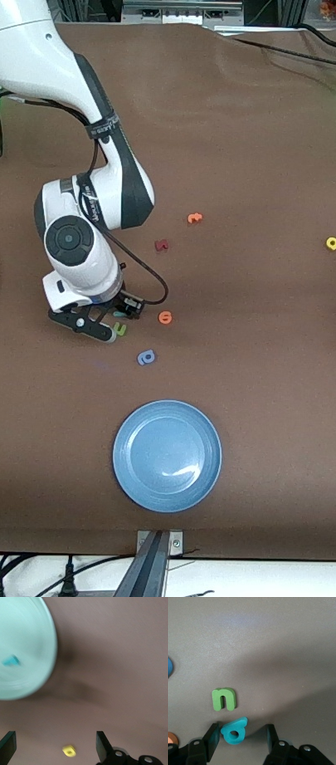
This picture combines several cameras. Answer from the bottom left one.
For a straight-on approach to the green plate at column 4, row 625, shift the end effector 3.3 inches to the left and 5.8 inches up.
